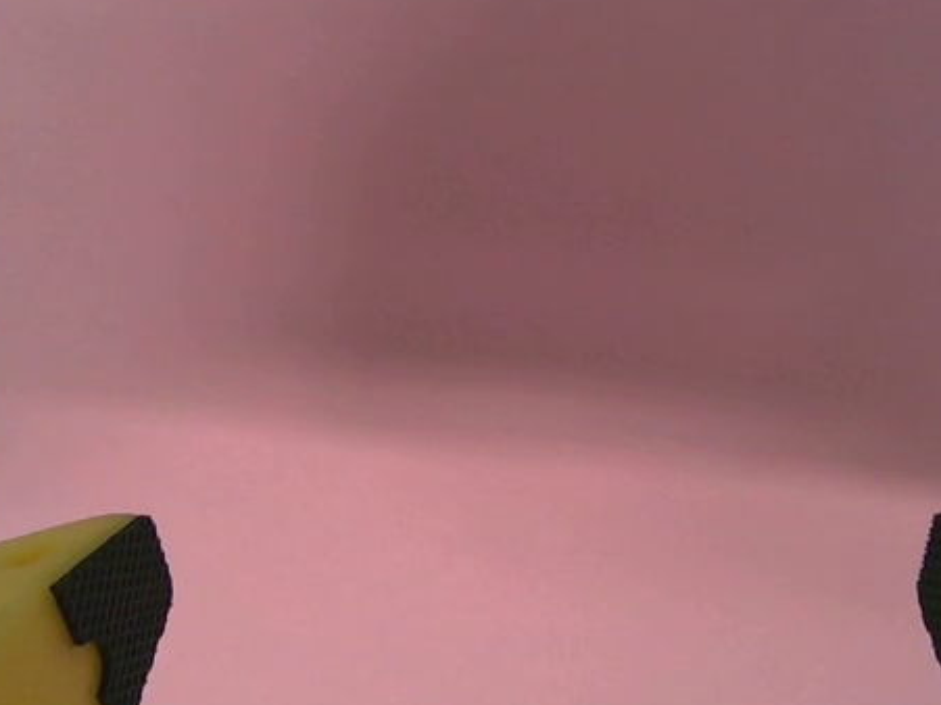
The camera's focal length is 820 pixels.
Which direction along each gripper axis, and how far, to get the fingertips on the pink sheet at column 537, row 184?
1 mm left, then 25 mm up, then 50 mm forward
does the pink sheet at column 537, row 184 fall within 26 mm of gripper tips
no
